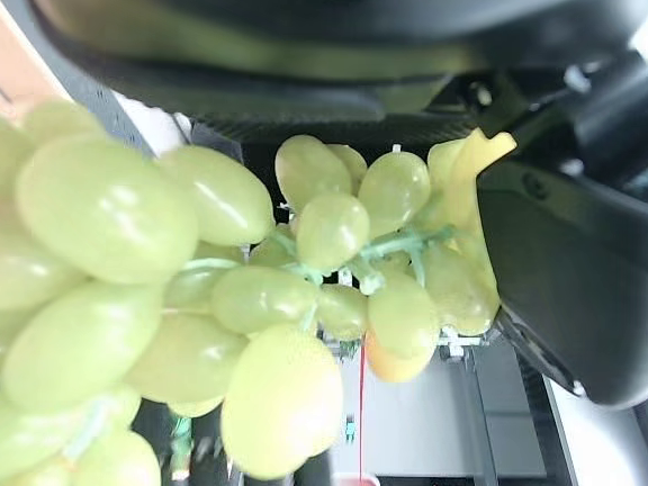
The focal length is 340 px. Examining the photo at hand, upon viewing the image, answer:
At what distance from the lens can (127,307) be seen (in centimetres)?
6.3

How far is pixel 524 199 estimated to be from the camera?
0.064 metres

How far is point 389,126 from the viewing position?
83 millimetres

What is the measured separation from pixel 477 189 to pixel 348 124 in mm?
35

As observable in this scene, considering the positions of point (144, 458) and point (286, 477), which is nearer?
point (144, 458)

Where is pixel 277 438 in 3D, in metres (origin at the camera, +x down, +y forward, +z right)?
(0.033, 0.058, -0.008)

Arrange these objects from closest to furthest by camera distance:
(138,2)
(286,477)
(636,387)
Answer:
(138,2) → (636,387) → (286,477)

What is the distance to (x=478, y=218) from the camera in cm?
7.8

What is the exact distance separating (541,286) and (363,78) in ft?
0.181

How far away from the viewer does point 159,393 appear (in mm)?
74

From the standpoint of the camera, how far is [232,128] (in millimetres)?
84

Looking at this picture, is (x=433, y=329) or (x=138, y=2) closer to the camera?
(x=138, y=2)

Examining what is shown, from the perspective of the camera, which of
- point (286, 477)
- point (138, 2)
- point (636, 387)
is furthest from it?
point (286, 477)

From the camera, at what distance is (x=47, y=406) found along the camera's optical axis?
62mm

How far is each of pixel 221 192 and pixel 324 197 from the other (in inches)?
0.95

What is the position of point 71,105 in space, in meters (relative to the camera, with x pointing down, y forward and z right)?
(-0.032, 0.084, -0.059)

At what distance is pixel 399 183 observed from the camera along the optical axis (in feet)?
0.283

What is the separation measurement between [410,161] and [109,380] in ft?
0.262

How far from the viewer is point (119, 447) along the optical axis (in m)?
0.081

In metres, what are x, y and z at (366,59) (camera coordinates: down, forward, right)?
(-0.027, 0.050, 0.006)

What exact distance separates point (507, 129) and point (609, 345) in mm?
45

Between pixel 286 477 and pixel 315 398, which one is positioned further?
pixel 286 477
